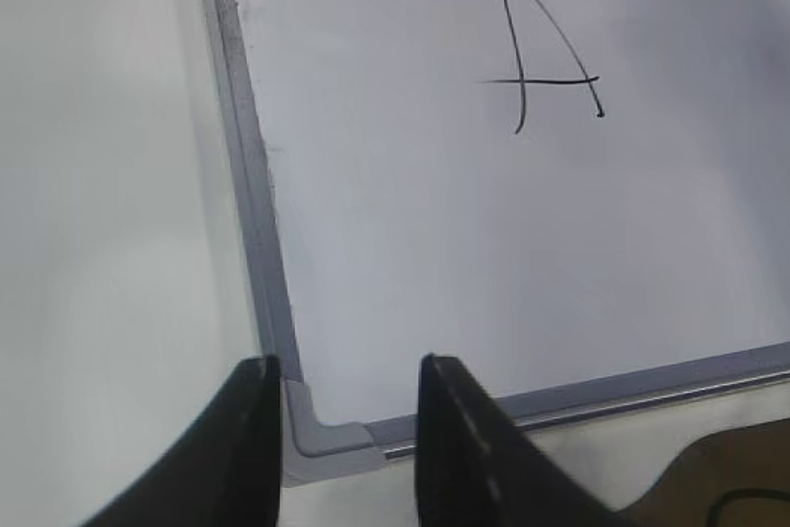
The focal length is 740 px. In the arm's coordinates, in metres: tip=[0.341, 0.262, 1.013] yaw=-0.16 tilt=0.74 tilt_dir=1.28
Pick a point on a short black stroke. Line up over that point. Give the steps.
Short black stroke: at (522, 82)
Where the gripper would land: (285, 468)
Offset right in the picture ≈ 0.122 m
Offset up in the picture ≈ 0.200 m
Picture right, in the arm's axes = (cos(yaw), sin(yaw)) = (cos(-0.16), sin(-0.16)) = (0.987, -0.159)
Picture up, in the arm's axes = (-sin(yaw), cos(yaw)) = (0.159, 0.987)
Move = offset right × picture right + offset up × picture up = 0.122 × (0.987, -0.159) + 0.200 × (0.159, 0.987) = (0.152, 0.178) m
New position = tip + move = (0.341, 0.262) + (0.152, 0.178) = (0.493, 0.440) m
Length of the move = √(0.152² + 0.178²) = 0.234 m
Lined up before moving (within 0.02 m)? 0.234 ≥ 0.02, so no
